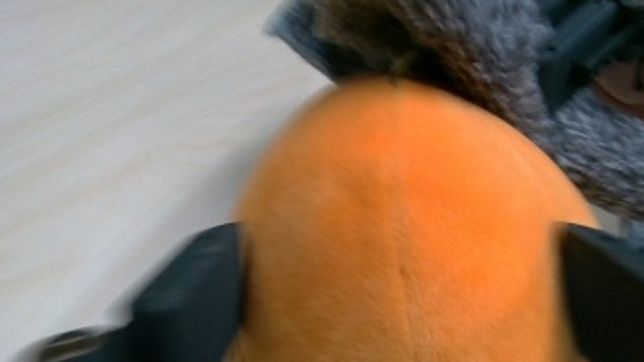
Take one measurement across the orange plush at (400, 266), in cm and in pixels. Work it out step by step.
True span ≈ 6.3 cm
Edge pixels: (247, 266), (556, 266)
Span in the image = 556 - 247 = 309 px
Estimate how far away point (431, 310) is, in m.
0.073
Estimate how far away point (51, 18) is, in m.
0.277
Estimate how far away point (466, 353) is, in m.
0.070
